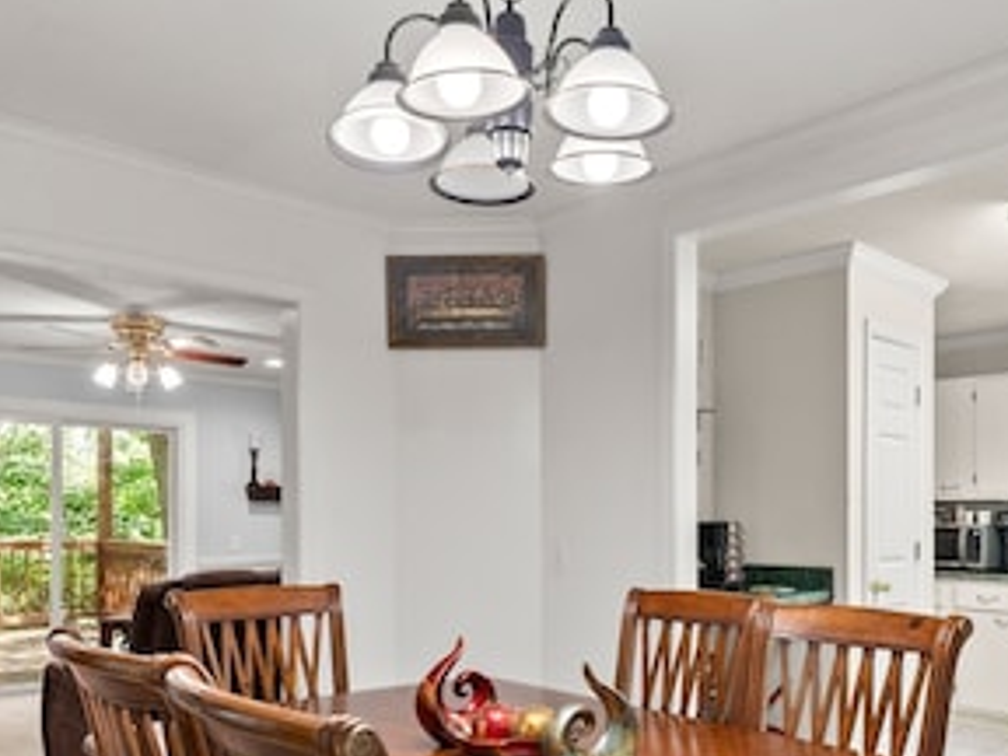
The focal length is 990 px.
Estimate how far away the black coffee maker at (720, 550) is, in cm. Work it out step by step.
Opposite edges: (720, 519), (720, 590)
Real size: about 32.5 cm
Size in the image = 590 - 519 = 71 px
Distance = focal length * real size / size in the image = 990 * 32.5 / 71 = 453.2 cm
